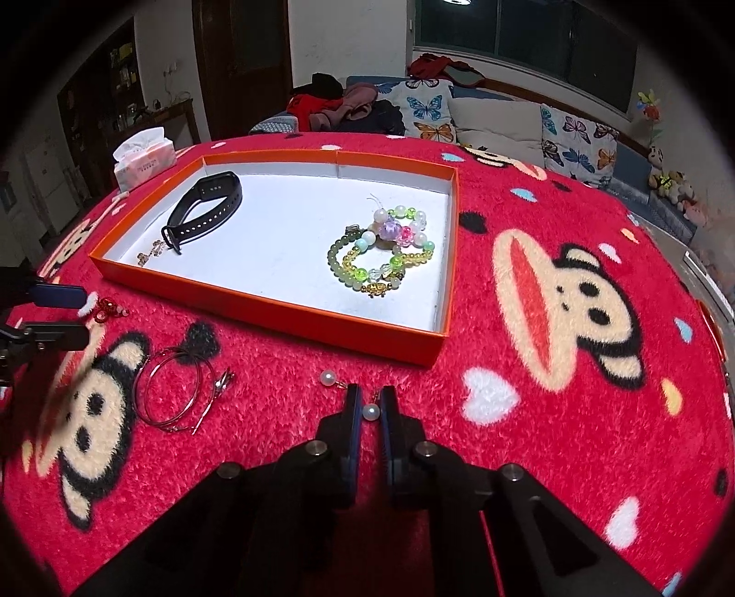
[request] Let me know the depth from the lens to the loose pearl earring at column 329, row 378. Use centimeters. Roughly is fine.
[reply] 13cm
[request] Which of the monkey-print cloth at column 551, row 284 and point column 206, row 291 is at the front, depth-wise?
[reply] Point column 206, row 291
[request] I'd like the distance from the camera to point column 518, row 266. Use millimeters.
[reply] 187mm
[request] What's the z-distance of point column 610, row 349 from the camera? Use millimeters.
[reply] 138mm
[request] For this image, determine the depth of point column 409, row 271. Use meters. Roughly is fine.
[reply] 0.18m
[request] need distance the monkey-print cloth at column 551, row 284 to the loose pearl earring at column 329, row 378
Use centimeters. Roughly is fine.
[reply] 17cm
